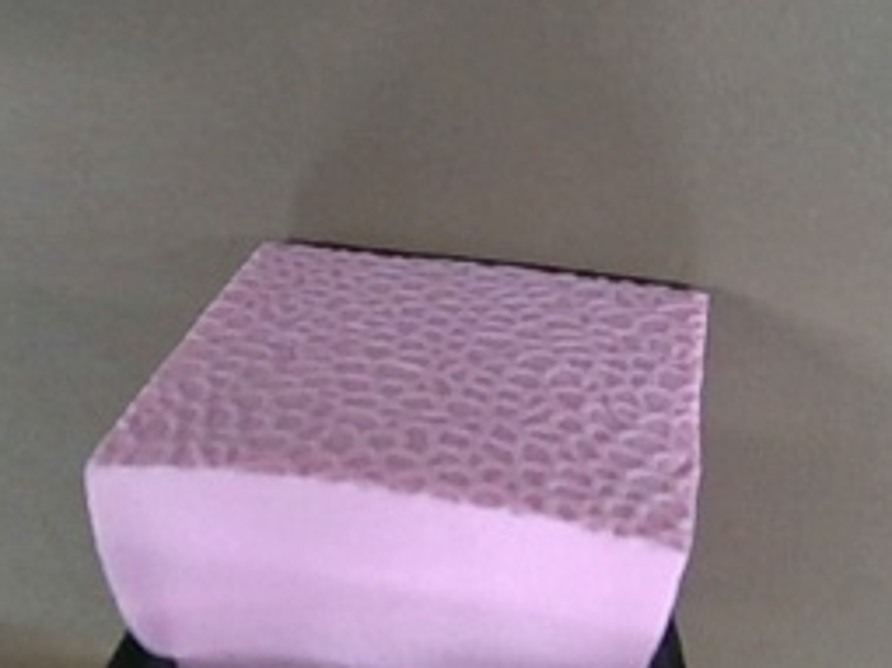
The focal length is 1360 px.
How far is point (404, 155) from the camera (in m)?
0.180
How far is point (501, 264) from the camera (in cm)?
18.3
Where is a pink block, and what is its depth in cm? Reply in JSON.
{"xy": [397, 498], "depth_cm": 13.0}
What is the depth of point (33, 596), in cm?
21.2
